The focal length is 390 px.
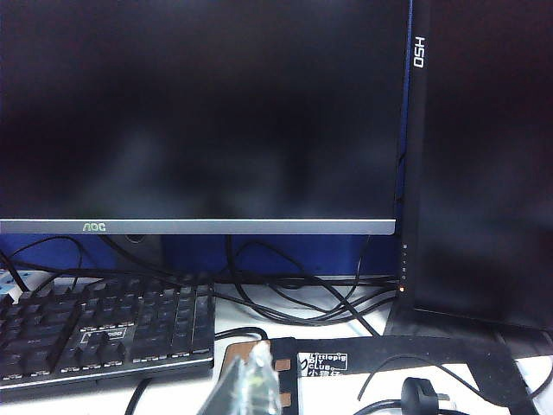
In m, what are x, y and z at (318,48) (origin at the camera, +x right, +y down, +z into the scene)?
(0.034, -0.146, 0.366)

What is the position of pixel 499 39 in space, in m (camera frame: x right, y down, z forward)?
(0.186, -0.142, 0.335)

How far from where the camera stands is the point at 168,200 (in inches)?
16.07

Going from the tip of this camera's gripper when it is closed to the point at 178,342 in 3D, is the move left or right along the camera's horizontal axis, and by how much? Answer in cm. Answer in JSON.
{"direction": "left", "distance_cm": 9.0}

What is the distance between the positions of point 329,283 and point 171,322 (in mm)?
230

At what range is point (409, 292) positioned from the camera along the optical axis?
43.5 centimetres

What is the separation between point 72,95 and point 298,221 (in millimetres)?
252

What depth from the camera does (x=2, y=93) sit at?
38.1cm

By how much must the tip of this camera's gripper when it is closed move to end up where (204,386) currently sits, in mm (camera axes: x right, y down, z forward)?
(-65, 136, 283)

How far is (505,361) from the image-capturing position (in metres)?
0.379

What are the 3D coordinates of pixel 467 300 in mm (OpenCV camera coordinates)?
(196, 99, 415)

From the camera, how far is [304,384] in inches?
14.66

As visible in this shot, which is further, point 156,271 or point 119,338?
point 156,271

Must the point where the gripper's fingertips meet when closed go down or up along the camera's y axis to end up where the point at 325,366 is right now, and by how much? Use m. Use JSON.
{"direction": "down", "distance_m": 0.123}

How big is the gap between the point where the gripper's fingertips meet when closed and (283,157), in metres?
0.311

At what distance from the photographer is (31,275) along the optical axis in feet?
1.820

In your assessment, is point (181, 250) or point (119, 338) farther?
point (181, 250)

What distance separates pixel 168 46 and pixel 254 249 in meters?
0.301

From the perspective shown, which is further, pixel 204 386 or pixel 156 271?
pixel 156 271

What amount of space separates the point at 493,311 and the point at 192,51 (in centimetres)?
39.9

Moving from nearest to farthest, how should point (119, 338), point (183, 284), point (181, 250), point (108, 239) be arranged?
point (119, 338) < point (183, 284) < point (108, 239) < point (181, 250)

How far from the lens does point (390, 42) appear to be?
0.362 m

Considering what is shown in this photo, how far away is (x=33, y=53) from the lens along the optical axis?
370 millimetres

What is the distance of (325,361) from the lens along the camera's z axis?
401mm

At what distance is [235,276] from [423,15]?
14.96 inches

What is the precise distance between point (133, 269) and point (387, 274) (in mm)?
354

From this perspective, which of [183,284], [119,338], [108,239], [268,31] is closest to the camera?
[268,31]
